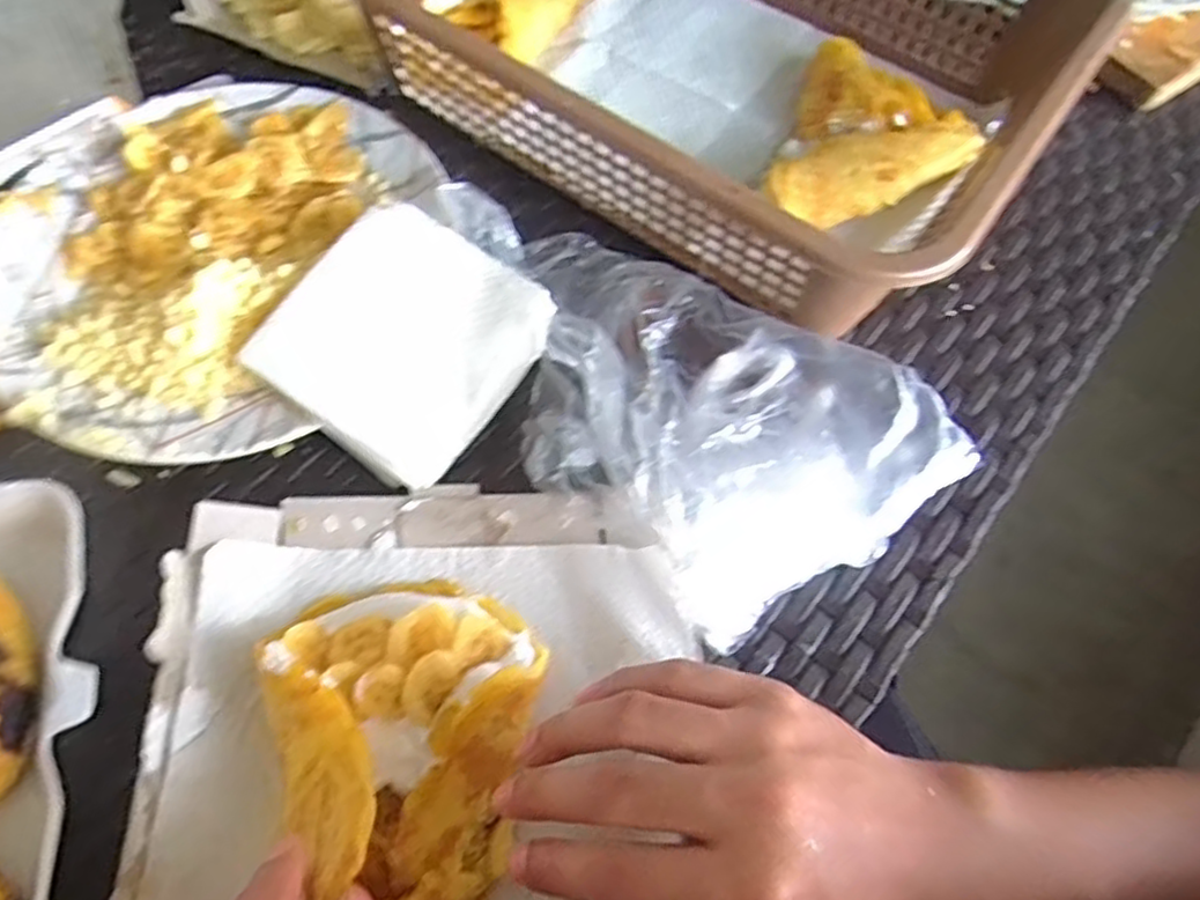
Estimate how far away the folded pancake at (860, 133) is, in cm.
42.4
